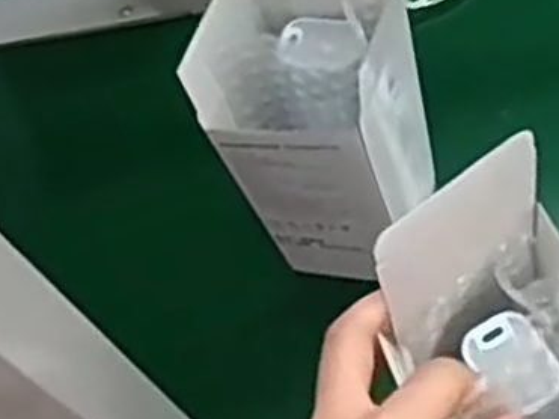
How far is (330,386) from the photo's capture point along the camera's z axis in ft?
1.16

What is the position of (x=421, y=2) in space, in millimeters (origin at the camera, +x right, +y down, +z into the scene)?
(92, -135, 678)

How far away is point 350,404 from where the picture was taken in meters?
0.35

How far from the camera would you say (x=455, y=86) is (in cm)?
116.5

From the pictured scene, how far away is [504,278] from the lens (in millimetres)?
398

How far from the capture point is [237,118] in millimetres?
498

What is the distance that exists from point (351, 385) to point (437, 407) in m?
0.03

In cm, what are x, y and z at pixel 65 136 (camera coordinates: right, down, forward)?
(-16.7, -5.8, 86.6)

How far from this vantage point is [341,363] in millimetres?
358

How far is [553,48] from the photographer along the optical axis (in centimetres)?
114.5

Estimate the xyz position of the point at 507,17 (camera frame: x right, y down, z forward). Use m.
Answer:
(0.248, -0.210, 1.133)

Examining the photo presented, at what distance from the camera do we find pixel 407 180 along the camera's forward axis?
521 mm

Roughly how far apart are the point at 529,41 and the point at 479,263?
80.2 centimetres

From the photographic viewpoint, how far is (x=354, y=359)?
360 mm

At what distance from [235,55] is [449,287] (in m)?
0.16

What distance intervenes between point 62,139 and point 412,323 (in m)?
0.54
